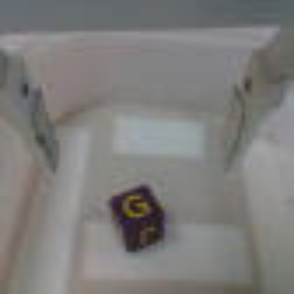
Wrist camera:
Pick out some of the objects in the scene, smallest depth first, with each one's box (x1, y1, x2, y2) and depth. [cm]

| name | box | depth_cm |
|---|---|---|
| purple letter cube | [108, 186, 164, 252] | 29.1 |
| white plastic bin | [4, 28, 294, 294] | 41.6 |

